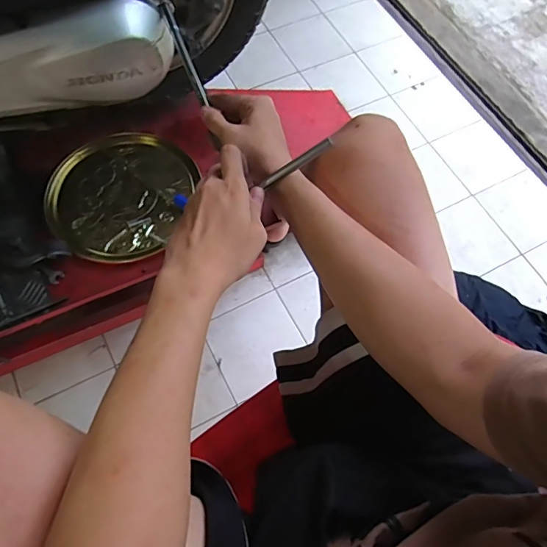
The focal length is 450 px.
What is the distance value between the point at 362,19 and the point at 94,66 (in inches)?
47.60

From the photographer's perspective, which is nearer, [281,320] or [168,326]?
[168,326]

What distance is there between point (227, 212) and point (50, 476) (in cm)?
23.1

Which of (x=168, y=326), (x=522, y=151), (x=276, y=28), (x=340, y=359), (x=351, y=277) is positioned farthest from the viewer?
(x=276, y=28)

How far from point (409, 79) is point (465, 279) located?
2.219ft

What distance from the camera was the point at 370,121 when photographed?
474mm

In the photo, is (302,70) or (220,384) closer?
(220,384)

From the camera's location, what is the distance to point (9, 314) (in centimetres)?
69.1

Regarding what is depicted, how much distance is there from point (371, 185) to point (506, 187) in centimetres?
92.1

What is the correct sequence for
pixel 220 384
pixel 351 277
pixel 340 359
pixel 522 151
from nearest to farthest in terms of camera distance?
pixel 351 277 → pixel 340 359 → pixel 220 384 → pixel 522 151

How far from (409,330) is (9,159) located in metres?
0.780

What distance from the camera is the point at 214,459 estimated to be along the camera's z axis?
55.6 centimetres

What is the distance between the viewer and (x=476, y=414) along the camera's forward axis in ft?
1.068

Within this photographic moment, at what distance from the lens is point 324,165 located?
469 mm

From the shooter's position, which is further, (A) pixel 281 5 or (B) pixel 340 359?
(A) pixel 281 5

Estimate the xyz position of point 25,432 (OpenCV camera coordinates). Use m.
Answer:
(-0.161, 0.103, 0.294)

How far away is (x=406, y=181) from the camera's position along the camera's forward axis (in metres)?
0.448

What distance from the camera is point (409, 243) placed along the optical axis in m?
0.429

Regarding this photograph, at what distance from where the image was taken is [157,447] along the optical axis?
281mm

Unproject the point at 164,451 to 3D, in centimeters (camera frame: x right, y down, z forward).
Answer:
(-6.9, 11.2, 28.5)

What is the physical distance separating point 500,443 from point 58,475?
0.971ft

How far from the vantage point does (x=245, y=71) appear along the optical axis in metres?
1.389

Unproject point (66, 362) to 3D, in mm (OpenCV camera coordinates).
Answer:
(-464, 200, 1017)
